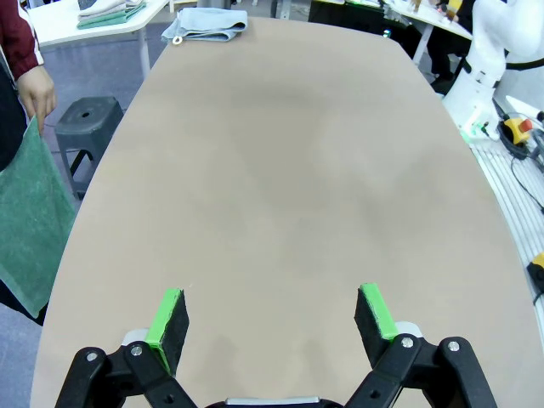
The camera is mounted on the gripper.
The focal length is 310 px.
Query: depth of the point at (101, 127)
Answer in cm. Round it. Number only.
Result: 111
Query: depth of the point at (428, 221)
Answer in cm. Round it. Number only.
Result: 37
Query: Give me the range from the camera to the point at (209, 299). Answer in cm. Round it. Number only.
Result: 28
